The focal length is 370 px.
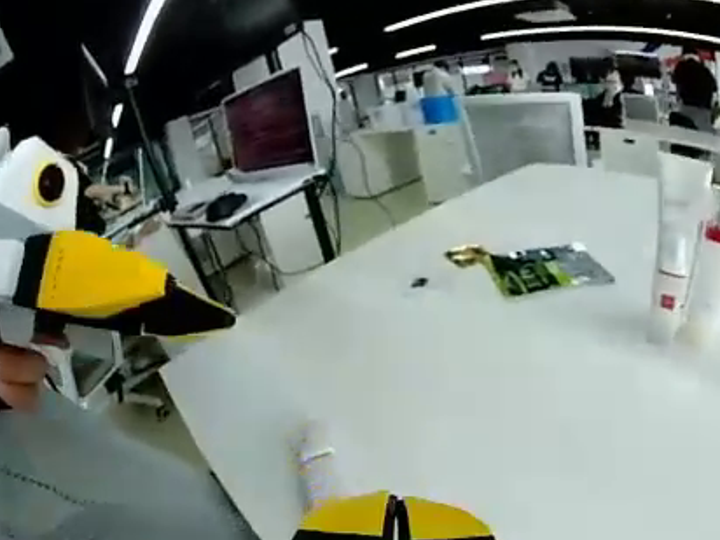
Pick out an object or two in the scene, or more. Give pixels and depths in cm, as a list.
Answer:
- small tube (315, 467): 26.5 cm

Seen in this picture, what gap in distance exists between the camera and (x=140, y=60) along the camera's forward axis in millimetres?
3118

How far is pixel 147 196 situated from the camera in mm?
1264

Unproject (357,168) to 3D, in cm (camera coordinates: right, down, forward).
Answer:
(-3.7, -109.1, 386.5)

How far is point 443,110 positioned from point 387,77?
117.00 inches

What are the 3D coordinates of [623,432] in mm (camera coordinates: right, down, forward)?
(203, 119, 211)

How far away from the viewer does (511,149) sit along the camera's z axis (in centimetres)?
117.2

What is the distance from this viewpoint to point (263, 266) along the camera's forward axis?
7.122 ft

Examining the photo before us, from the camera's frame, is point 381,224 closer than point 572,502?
No

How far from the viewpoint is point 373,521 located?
0.08m

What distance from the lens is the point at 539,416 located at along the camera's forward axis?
25.3 cm

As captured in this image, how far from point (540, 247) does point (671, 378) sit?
1.022 ft

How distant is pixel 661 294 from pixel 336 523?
0.35 m

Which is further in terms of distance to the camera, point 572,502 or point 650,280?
point 650,280

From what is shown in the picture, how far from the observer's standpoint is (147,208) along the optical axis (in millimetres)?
1273

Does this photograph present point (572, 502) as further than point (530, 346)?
No

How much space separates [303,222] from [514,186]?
5.064ft

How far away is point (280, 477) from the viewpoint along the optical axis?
0.858ft
